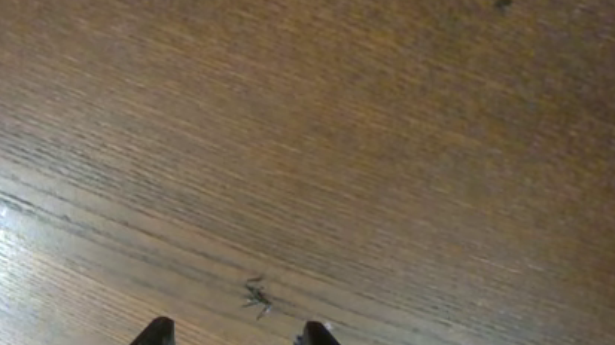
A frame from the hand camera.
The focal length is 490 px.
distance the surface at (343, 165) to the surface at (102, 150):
3.5 in
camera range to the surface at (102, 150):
6.8 in
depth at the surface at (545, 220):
6.5 in
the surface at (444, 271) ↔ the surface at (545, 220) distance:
1.4 in
